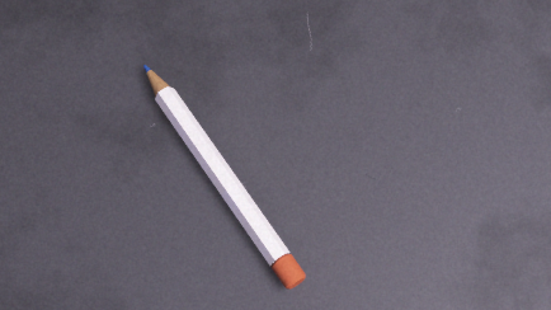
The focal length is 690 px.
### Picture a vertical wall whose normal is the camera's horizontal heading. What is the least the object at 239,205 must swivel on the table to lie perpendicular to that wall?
30°

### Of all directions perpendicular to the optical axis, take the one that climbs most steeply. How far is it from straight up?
68°

